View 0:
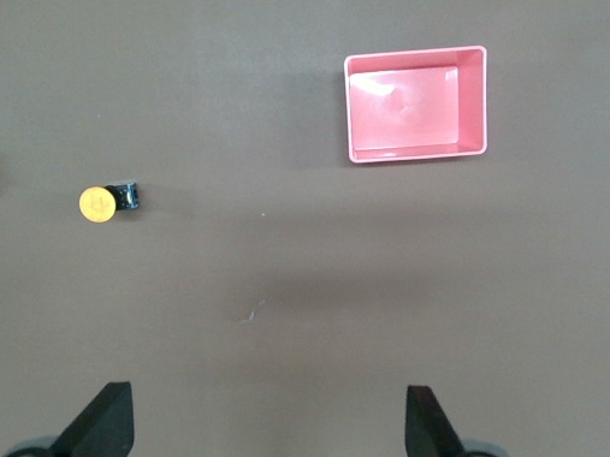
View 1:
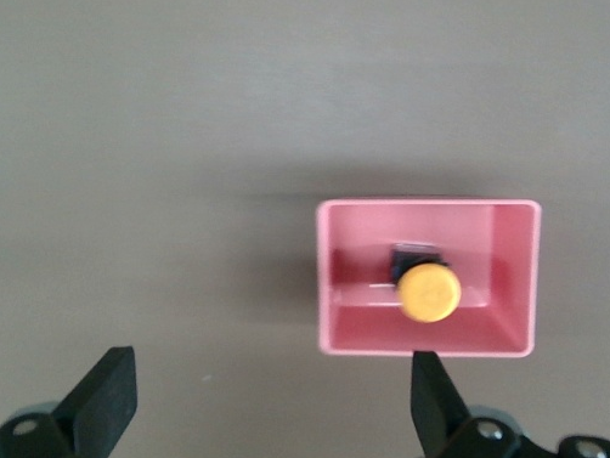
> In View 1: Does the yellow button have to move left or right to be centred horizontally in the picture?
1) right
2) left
2) left
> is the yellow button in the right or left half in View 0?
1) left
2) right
1) left
